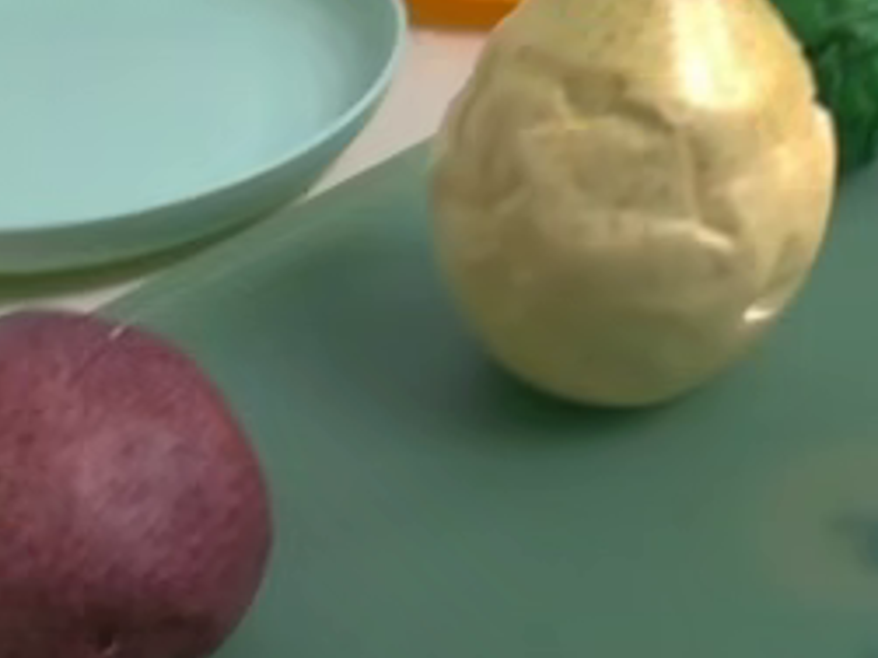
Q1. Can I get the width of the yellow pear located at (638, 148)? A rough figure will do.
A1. Approx. 7 cm.

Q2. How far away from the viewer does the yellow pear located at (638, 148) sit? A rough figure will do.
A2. Approx. 22 cm.

